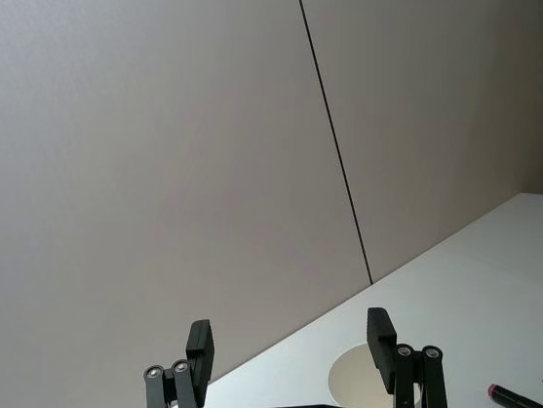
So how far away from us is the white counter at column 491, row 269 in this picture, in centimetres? 59.7 cm
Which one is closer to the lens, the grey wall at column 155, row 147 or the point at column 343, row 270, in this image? The grey wall at column 155, row 147
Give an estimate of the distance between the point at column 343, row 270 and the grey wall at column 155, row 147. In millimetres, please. 348 mm
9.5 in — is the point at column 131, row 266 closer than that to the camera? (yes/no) No
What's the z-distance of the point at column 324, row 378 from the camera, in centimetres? 49.3 cm
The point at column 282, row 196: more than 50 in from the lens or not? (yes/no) No
